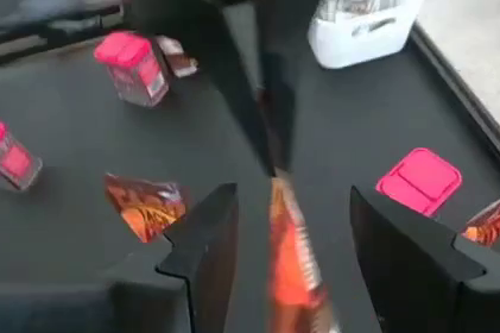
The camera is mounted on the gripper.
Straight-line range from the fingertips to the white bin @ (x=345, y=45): 16.3 in.
